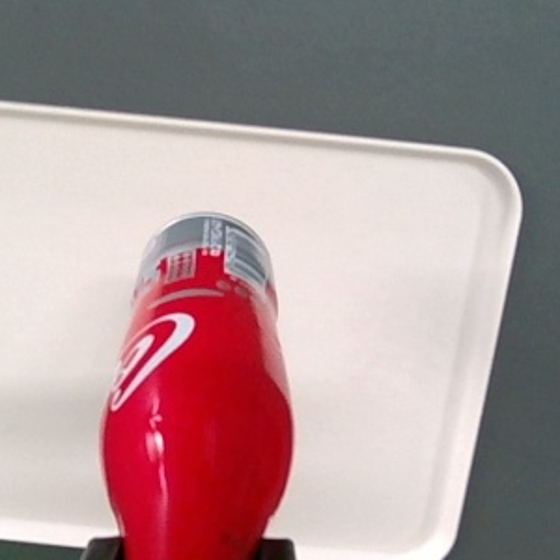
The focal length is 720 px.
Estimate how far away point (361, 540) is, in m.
0.47
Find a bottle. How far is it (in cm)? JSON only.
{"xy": [195, 419], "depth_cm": 15.2}
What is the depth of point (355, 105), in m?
0.40
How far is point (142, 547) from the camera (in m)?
0.14
